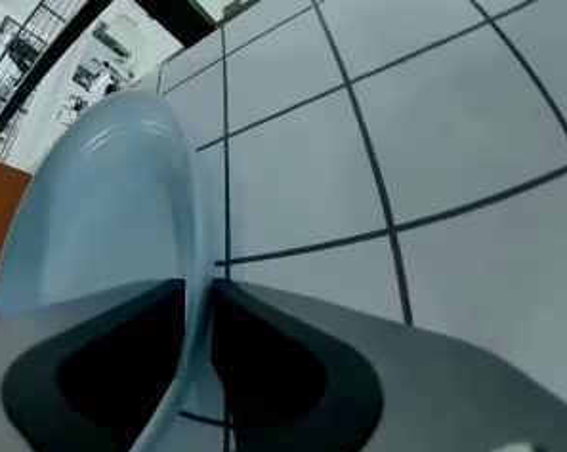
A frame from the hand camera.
1. From this vantage point, how far off is the spot at pixel column 71, row 199? Use mm.
approximately 188 mm
2. Is the spot at pixel column 342, row 18 less than 200 mm out from the lens? Answer yes or no.
yes
3. Looking at this photo, is the spot at pixel column 336, row 182 farther from the camera than the spot at pixel column 92, row 277? Answer yes or no.
no
4. What's the depth to the spot at pixel column 399, row 252? Use mm.
approximately 103 mm
